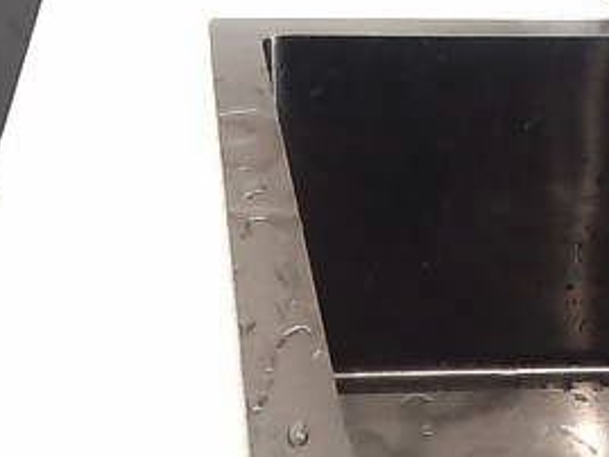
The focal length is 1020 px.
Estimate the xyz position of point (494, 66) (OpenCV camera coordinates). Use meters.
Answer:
(0.094, -0.080, 0.504)

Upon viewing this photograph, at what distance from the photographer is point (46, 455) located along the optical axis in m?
0.237

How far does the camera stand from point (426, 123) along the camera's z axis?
51.6 centimetres

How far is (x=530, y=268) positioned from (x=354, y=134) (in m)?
0.131

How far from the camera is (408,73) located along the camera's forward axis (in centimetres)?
50.1

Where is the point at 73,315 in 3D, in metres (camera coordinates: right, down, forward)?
(-0.064, 0.024, 0.287)

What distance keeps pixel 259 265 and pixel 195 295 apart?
0.074ft

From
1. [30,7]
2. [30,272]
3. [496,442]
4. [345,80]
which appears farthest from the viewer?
[30,7]

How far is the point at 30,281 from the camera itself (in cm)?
30.2

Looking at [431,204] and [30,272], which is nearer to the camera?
[30,272]

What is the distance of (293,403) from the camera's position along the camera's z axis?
25.5cm

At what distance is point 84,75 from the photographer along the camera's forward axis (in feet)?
1.446

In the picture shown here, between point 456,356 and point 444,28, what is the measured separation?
195 millimetres

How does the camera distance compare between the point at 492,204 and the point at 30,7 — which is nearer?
the point at 492,204

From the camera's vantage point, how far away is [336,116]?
0.508m

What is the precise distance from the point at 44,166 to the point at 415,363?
0.292 meters

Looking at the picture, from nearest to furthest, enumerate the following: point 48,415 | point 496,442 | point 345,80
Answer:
point 48,415
point 345,80
point 496,442

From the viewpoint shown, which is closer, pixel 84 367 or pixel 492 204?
pixel 84 367

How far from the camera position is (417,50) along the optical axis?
495mm

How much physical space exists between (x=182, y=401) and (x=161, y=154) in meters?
0.144

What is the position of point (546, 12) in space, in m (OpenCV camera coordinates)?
(0.130, -0.116, 0.550)

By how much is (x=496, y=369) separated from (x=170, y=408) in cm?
37.7

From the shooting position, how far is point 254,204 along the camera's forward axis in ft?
1.121
